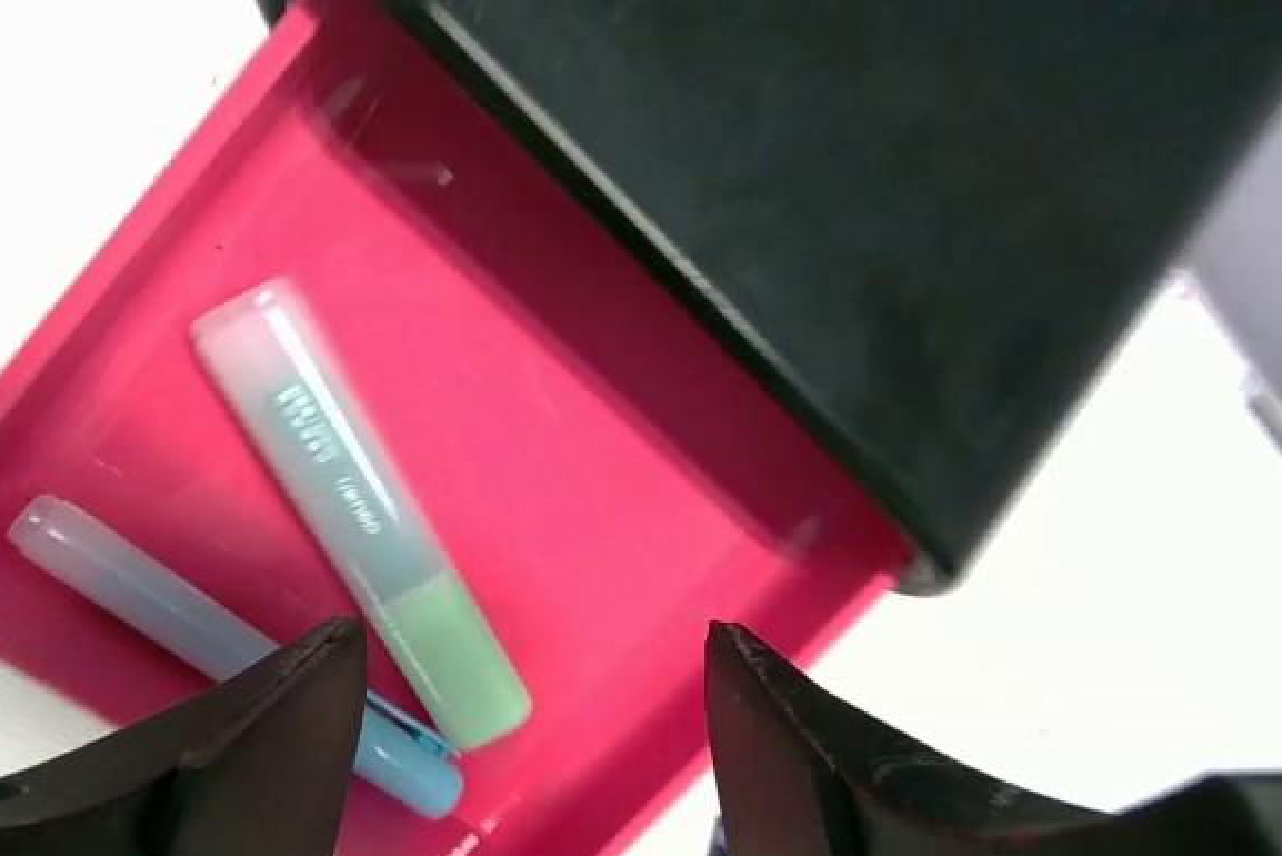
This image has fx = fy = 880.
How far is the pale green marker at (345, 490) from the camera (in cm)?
20.2
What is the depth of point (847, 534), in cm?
21.4
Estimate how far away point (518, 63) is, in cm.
14.0
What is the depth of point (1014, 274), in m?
0.18
